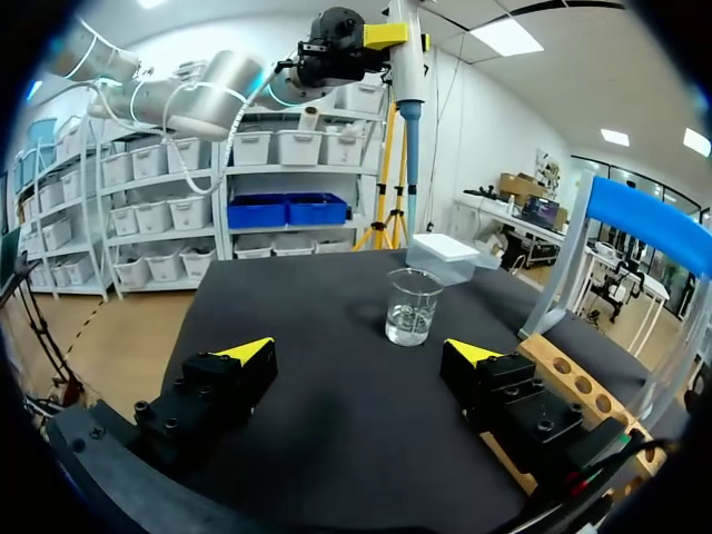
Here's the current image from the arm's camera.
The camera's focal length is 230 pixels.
In this image, the depth of the pipette at (406, 79) is roughly 0.16 meters.
In this image, the depth of the spot at (470, 206) is roughly 2.13 meters.
The camera sees the spot at (345, 169) at a depth of 1.59 meters.
